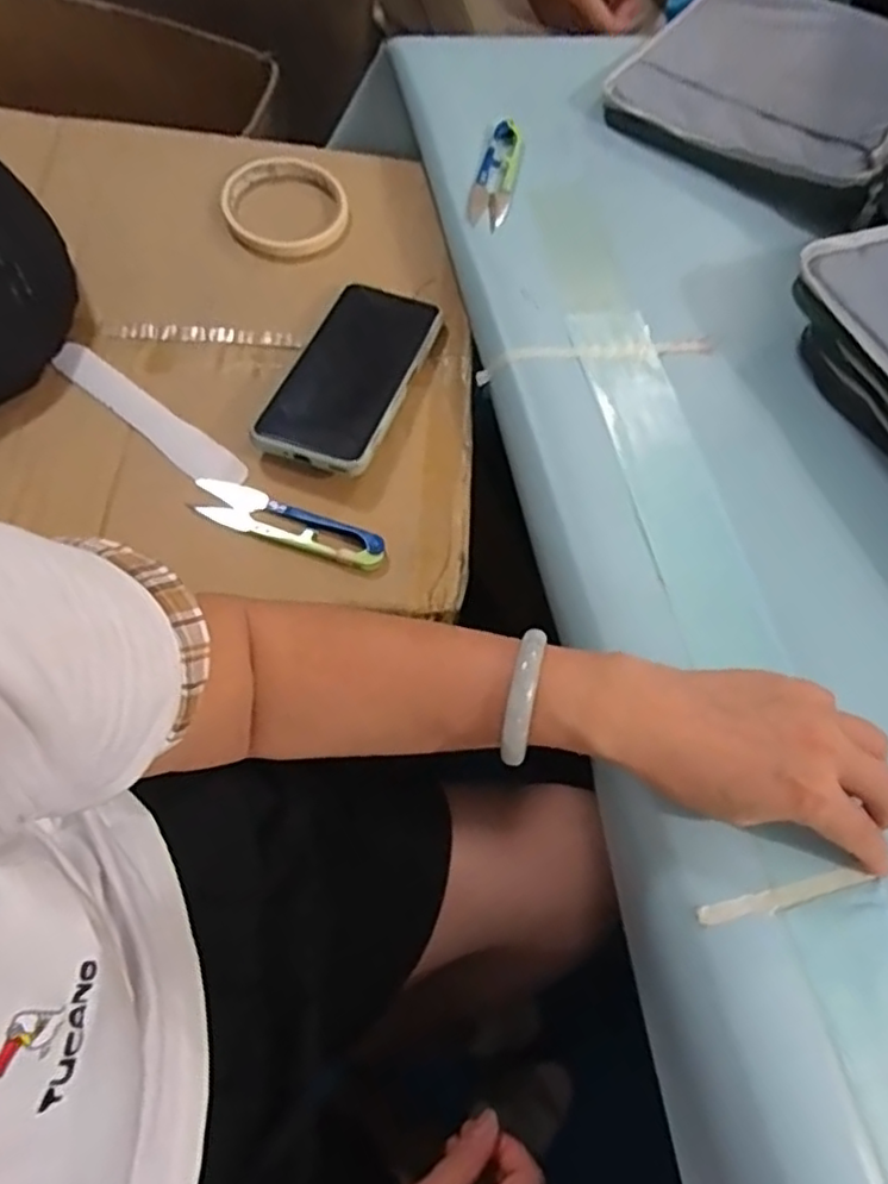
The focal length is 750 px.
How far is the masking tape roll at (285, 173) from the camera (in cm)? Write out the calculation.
Opposite edges: (220, 208), (349, 208)
Real size ≈ 9.8 cm
Size in pixels = 349 - 220 = 129 px
Distance from the camera = focal length * real size / size in pixels = 750 * 9.8 / 129 = 57.0 cm
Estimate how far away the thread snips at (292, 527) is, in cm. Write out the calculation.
Opposite edges: (196, 484), (384, 542)
Real size ≈ 11.9 cm
Size in pixels = sqrt((384 - 196)^2 + (542 - 484)^2) = 197 px
Distance from the camera = focal length * real size / size in pixels = 750 * 11.9 / 197 = 45.3 cm
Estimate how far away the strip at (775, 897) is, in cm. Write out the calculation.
Opposite edges: (698, 922), (871, 874)
Real size ≈ 8.7 cm
Size in pixels = sqrt((871 - 698)^2 + (922 - 874)^2) = 180 px
Distance from the camera = focal length * real size / size in pixels = 750 * 8.7 / 180 = 36.2 cm
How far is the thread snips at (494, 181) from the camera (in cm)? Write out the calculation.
Opposite edges: (511, 119), (474, 225)
Real size ≈ 8.4 cm
Size in pixels = sqrt((511 - 474)^2 + (225 - 119)^2) = 112 px
Distance from the camera = focal length * real size / size in pixels = 750 * 8.4 / 112 = 56.2 cm
